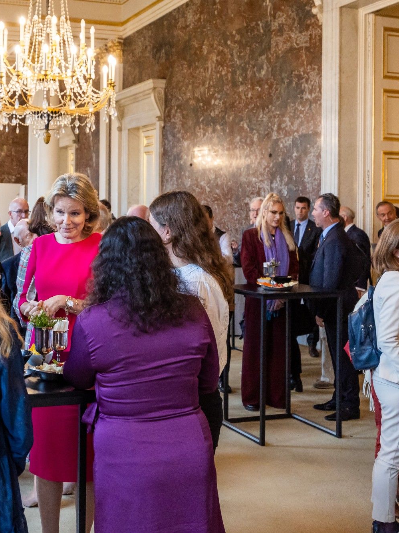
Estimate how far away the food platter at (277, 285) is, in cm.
563.7
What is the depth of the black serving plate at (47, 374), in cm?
268.9
